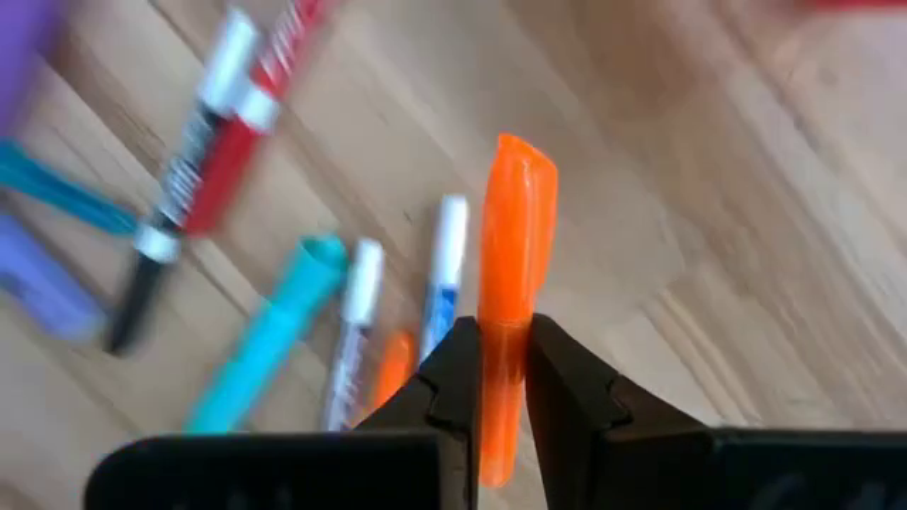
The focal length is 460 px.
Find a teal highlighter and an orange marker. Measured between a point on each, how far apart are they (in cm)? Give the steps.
Teal highlighter: pixel (316, 271), depth ≈ 15.8 cm
Orange marker: pixel (520, 193), depth ≈ 8.8 cm
Difference across the image ≈ 6.3 cm
Depth difference = 15.8 - 8.8 = 7.0 cm
Total distance = √(difference across the image² + depth difference²) = √(6.3² + 7.0²) = 9.4 cm
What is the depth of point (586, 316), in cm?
16.2
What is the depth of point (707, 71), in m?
0.140
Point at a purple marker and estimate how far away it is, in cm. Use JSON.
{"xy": [51, 296], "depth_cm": 17.0}
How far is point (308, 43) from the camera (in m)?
0.150
